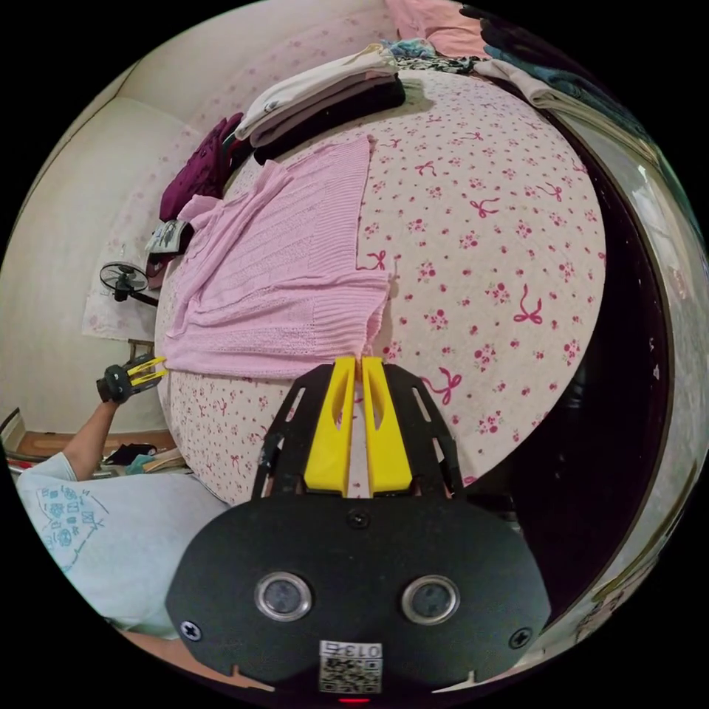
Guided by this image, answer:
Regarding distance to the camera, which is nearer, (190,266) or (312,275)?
(312,275)

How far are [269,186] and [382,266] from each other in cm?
31.2

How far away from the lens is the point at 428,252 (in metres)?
0.173

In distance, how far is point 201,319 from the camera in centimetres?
35.1

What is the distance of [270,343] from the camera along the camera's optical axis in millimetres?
236

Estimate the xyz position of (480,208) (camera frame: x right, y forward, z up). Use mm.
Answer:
(124, 150, 150)

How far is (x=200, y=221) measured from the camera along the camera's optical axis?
1.354 ft

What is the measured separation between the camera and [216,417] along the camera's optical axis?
12.20 inches

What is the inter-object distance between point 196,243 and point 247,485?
2.187ft

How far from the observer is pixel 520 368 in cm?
13.3

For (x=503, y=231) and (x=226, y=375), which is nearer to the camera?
(x=503, y=231)

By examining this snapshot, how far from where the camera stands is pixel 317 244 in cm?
23.2

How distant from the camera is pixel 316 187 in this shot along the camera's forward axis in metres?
0.247

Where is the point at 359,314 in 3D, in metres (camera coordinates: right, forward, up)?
(0.003, 0.186, 0.042)

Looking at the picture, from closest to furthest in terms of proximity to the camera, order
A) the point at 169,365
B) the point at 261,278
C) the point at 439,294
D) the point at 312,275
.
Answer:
the point at 439,294, the point at 312,275, the point at 261,278, the point at 169,365

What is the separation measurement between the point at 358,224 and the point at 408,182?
8.1 centimetres

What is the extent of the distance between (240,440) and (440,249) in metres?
0.354

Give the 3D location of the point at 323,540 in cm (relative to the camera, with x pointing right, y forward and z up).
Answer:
(-0.8, 3.9, -4.5)

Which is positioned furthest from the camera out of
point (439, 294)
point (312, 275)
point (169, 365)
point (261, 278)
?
point (169, 365)

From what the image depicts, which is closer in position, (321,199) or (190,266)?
(321,199)

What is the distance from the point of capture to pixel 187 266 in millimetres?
487

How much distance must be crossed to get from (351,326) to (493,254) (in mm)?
147

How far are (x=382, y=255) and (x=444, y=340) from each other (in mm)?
105
